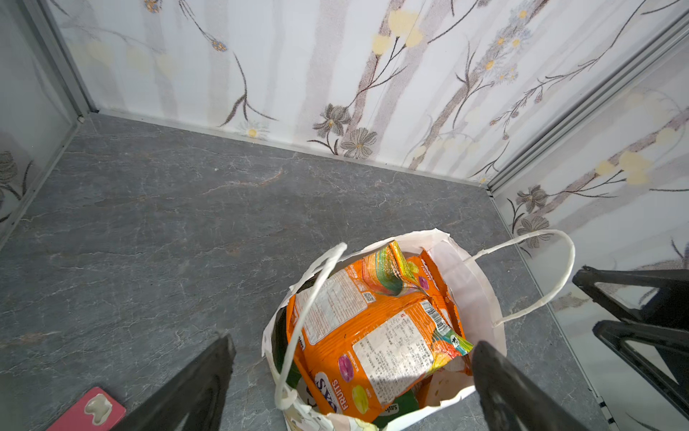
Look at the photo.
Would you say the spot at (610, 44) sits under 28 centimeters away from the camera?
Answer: no
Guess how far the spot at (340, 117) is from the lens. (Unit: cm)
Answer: approximately 62.1 centimeters
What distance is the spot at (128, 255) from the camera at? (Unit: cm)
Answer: approximately 36.9 centimeters
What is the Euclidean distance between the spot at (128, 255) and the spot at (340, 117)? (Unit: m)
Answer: approximately 0.496 meters
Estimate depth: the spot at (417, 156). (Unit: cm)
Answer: approximately 77.9 centimeters
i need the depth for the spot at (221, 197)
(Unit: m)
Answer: approximately 0.476 meters
